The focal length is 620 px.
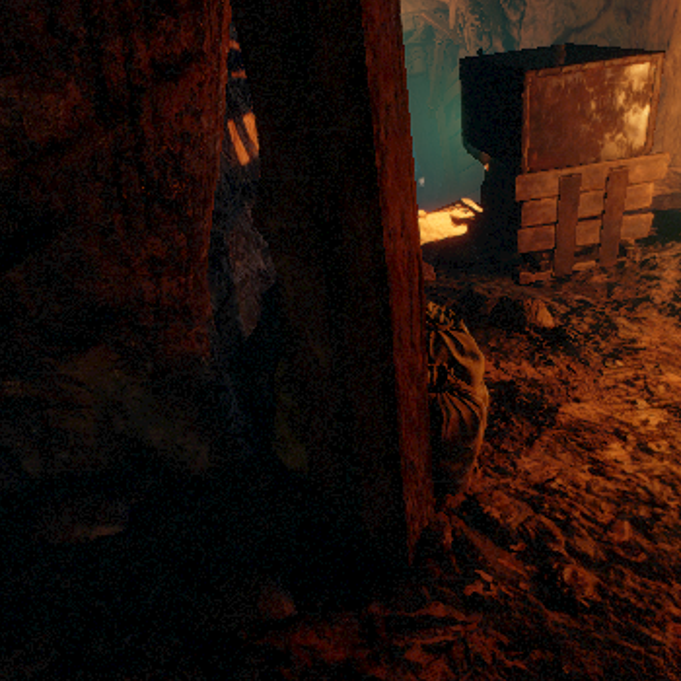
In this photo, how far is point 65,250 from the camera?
8.21 ft

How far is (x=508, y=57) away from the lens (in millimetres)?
5671

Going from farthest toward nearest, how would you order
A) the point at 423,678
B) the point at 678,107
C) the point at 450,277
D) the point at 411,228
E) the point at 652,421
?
the point at 678,107 → the point at 450,277 → the point at 652,421 → the point at 423,678 → the point at 411,228

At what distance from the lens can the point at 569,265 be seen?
4942mm

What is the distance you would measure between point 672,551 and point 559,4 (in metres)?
9.56

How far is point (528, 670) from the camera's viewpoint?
2.05 m

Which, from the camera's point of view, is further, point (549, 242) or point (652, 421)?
point (549, 242)

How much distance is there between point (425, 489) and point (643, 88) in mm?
3669

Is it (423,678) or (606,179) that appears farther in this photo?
(606,179)

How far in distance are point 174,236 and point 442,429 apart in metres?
1.41

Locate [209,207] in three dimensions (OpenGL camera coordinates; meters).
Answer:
(-0.62, 0.62, -3.00)

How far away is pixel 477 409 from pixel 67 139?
6.30 ft

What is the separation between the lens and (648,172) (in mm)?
4704

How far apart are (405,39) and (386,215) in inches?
524

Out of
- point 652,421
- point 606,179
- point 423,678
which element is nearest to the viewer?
point 423,678

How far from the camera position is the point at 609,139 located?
467 centimetres

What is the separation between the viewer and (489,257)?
5.77 metres

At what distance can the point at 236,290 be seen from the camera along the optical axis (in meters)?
4.52

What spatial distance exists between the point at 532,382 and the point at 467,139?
9.93 ft

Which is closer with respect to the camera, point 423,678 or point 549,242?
point 423,678

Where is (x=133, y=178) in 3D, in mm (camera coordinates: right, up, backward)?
(-817, 636, -2513)

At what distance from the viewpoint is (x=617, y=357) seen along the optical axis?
375 cm

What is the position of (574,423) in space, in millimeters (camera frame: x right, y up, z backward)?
(1270, -453, -3328)
